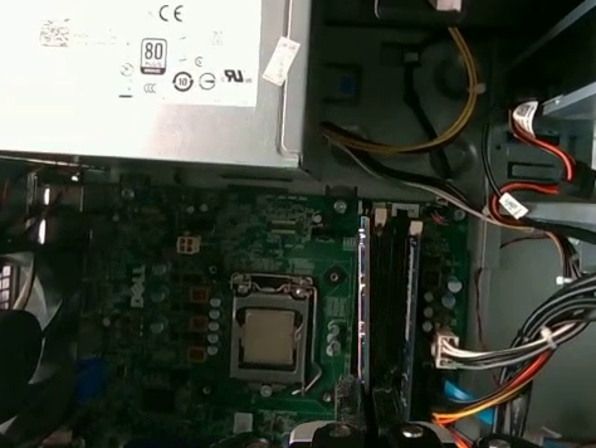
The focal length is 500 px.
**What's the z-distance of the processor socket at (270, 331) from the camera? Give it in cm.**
30.6cm

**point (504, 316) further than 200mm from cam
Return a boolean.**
true

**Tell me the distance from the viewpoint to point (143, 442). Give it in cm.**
32.1cm

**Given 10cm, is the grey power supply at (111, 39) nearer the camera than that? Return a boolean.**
false

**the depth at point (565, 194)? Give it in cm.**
22.1cm

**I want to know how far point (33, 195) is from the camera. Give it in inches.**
10.7in

